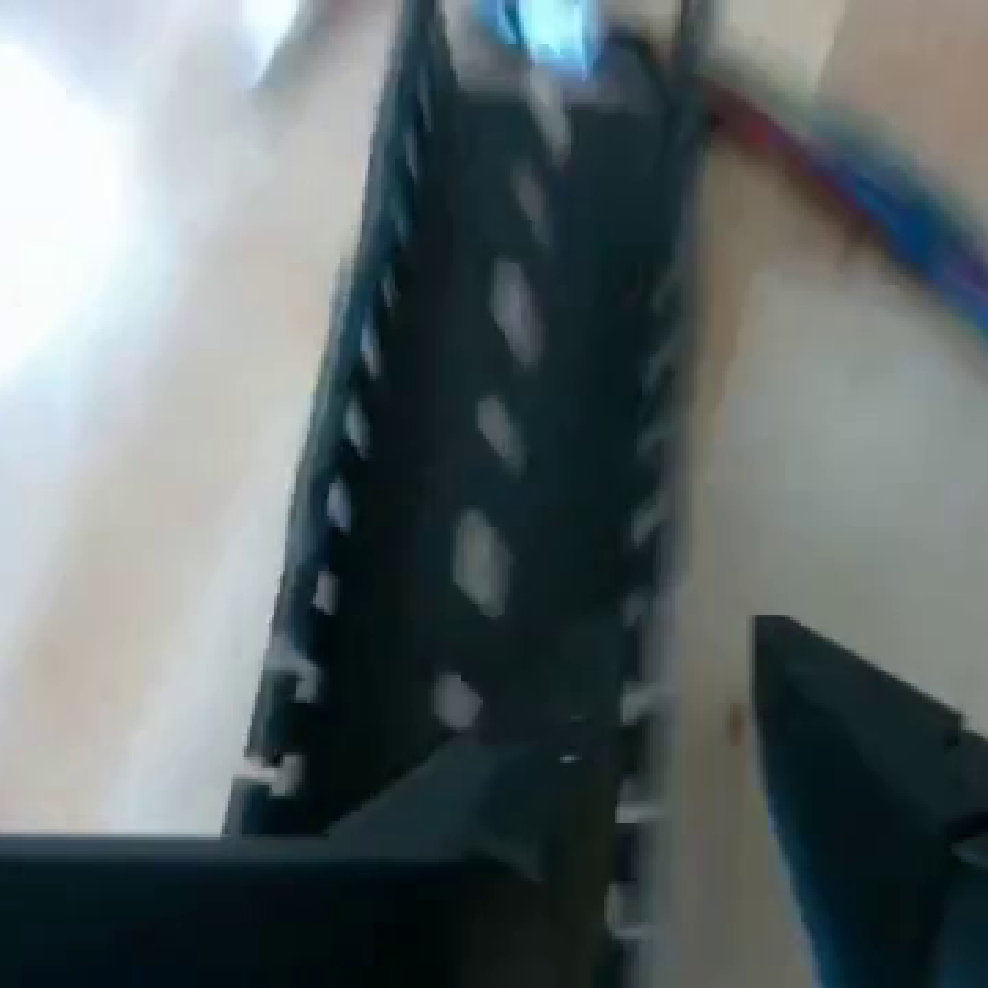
- measured fingertip distance to the bar at column 514, row 413: 7 centimetres
